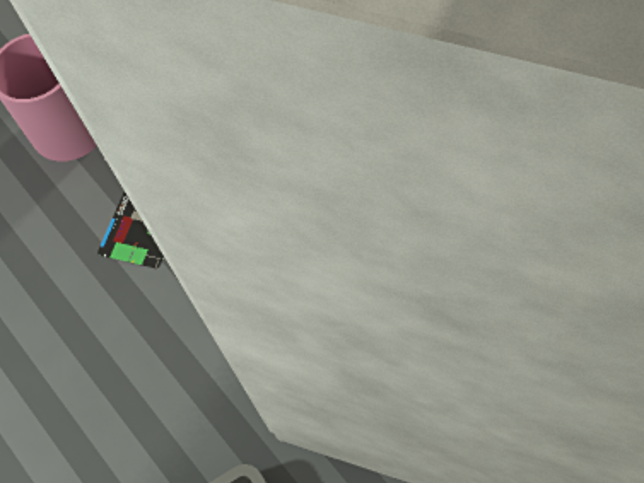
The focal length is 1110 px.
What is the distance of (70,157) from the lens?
0.946 metres

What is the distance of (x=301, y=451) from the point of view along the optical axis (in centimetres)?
81.1

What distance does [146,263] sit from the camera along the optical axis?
89.5 centimetres

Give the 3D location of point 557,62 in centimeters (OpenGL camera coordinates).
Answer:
(6.3, 4.8, -29.0)

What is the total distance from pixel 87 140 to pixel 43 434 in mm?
246

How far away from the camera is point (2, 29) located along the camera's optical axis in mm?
1023

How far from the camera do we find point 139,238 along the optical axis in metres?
0.906

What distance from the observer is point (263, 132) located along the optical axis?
0.386 meters

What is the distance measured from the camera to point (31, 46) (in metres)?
0.910

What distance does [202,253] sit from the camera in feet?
1.704

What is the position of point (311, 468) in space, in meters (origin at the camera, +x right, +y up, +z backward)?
(-0.007, -0.163, -0.804)

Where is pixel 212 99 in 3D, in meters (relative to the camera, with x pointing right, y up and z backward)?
(-0.037, 0.048, -0.378)

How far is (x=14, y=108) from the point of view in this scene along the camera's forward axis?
88.3 centimetres
